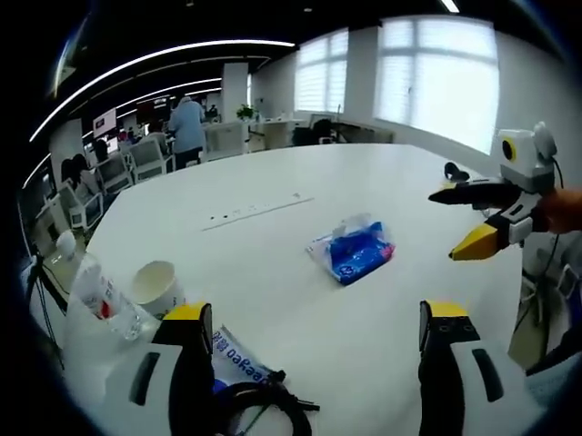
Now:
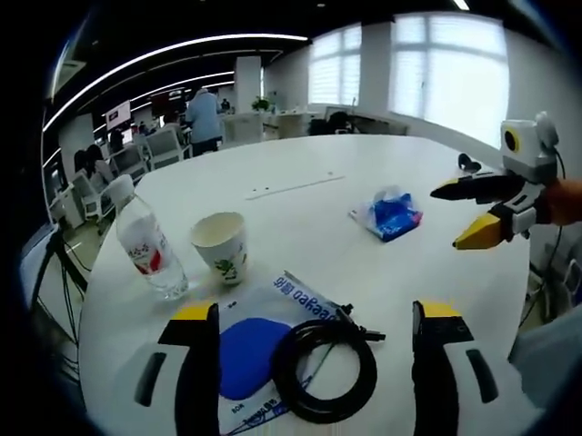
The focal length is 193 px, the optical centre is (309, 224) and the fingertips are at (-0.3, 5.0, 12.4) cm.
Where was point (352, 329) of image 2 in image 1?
[285, 395]
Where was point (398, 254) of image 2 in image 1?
[359, 298]
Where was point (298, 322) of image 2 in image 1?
[232, 381]
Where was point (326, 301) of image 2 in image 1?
[258, 364]
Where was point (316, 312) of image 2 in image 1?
[249, 372]
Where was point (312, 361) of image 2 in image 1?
[243, 422]
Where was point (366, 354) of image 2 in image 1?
[299, 421]
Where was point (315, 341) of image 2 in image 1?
[247, 402]
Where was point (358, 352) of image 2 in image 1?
[292, 419]
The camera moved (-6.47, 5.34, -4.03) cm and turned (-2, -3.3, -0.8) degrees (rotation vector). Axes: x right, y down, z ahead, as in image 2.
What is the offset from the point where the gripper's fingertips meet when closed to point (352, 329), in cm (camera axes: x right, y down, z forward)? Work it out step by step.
In image 1: (285, 395)
Lens distortion: too large to triangulate
Depth by eye: about 17.7 cm
Right of the camera: about 4.4 cm
Down from the camera: about 11.0 cm
From the fingertips = (right, down, depth) - fingertips = (4.4, 11.0, 17.7) - (-0.3, 5.0, 12.4) = (4.7, 6.0, 5.3) cm
Is that point where the fingertips would close? no
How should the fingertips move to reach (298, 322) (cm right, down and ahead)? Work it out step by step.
In image 1: (232, 381)
Lens distortion: too large to triangulate
Depth by eye: about 19.7 cm
Right of the camera: about -1.3 cm
Down from the camera: about 11.0 cm
From the fingertips = (right, down, depth) - fingertips = (-1.3, 11.0, 19.7) - (-0.3, 5.0, 12.4) = (-1.0, 6.0, 7.3) cm
Is that point where the fingertips would close? no
